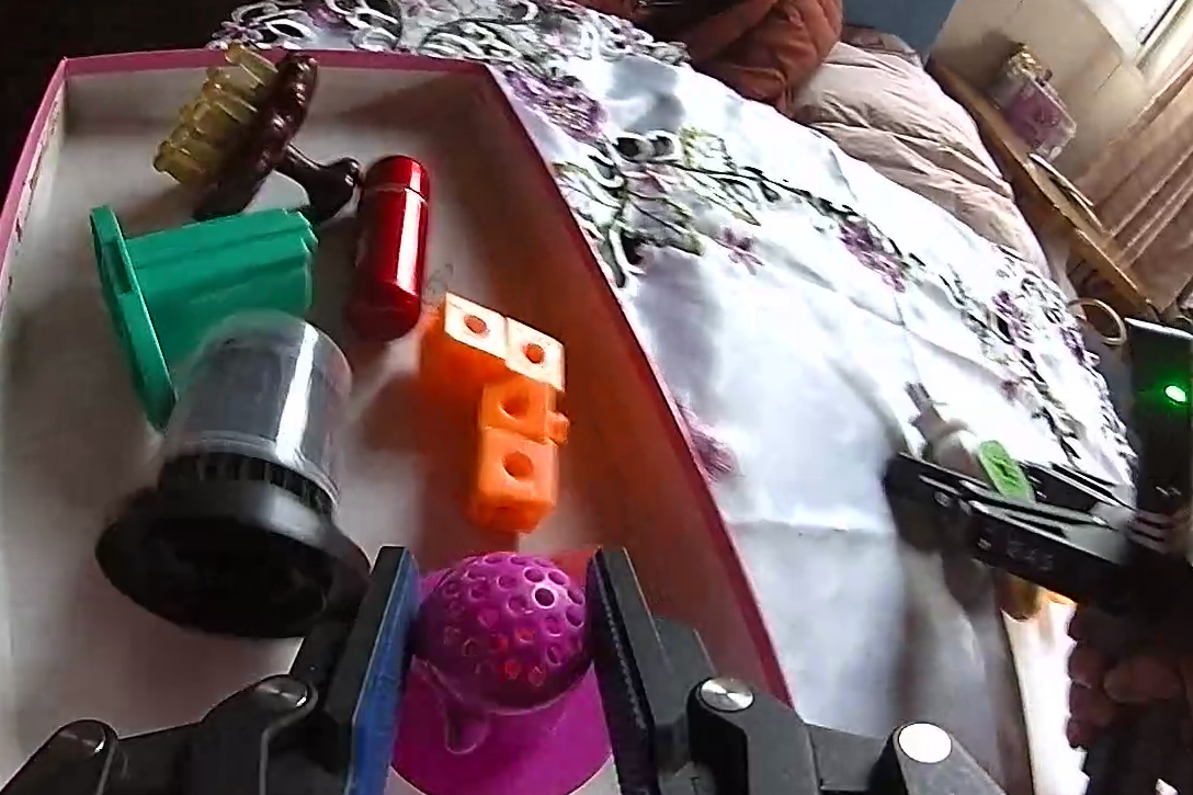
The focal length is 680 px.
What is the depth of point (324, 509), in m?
0.134
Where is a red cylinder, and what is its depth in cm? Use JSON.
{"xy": [384, 306], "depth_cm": 19.6}
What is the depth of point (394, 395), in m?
0.201
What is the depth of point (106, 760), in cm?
6.2
